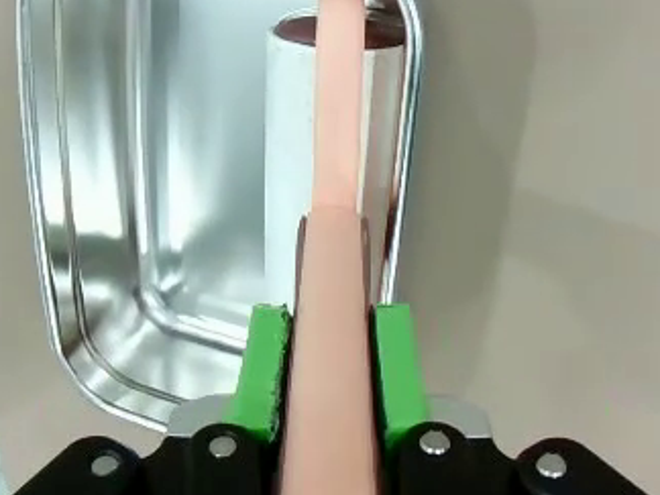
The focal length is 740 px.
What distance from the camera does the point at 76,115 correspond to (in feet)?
0.808

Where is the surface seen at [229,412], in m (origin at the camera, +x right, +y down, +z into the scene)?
(-0.017, 0.027, 0.119)

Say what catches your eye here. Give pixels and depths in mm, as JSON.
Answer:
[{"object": "pink arched handle", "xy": [339, 113], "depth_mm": 163}]

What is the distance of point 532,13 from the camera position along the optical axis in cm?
21.6

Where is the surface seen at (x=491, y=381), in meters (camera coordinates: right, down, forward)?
(0.062, 0.053, 0.281)

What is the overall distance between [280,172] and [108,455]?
0.377 feet

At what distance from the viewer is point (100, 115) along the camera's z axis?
258 millimetres

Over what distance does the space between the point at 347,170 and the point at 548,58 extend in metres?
0.096

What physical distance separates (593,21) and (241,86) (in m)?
0.124

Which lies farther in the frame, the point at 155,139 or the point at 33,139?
the point at 155,139

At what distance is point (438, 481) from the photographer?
10.1cm

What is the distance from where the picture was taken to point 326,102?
0.163 m

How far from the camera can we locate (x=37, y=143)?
0.231 metres

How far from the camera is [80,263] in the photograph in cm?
27.0

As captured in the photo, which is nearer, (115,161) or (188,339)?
(115,161)

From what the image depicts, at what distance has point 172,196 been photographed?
0.952 feet

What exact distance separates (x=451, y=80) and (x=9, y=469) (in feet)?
1.207

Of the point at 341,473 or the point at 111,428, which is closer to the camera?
the point at 341,473
